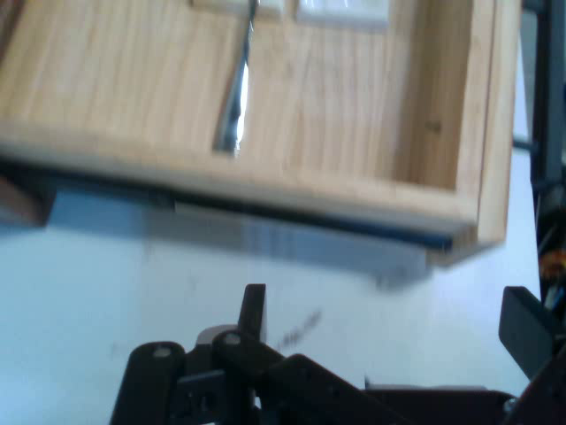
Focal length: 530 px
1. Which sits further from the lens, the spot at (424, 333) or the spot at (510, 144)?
the spot at (424, 333)
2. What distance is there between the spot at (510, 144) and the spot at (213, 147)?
about 21.3 cm
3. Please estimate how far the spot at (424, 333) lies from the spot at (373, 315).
about 3.8 cm
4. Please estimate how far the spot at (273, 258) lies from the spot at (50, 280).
about 16.5 cm
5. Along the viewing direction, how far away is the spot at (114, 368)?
about 37.7 cm
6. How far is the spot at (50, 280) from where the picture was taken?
about 39.7 cm
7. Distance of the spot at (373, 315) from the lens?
about 39.7 cm
